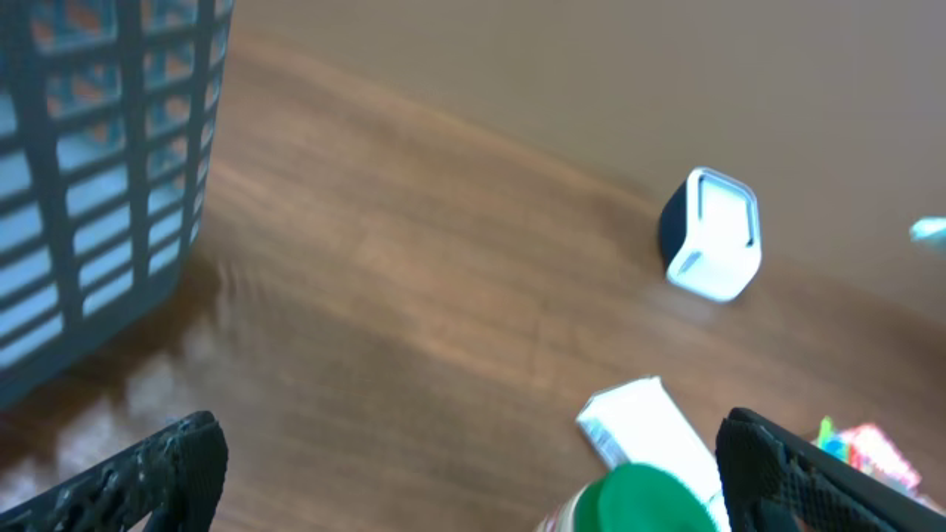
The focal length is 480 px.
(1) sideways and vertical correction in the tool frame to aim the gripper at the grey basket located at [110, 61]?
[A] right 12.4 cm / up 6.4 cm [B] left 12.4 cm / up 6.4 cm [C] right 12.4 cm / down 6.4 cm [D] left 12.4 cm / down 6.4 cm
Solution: [B]
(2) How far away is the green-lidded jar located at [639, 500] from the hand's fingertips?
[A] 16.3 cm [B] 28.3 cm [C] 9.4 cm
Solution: [A]
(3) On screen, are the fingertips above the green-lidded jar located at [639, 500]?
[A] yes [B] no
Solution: [A]
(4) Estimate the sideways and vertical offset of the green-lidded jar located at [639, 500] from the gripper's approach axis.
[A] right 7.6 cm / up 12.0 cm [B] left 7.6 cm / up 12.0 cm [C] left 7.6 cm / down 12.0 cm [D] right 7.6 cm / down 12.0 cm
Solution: [D]
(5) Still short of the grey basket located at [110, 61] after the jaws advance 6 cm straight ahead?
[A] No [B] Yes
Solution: [B]
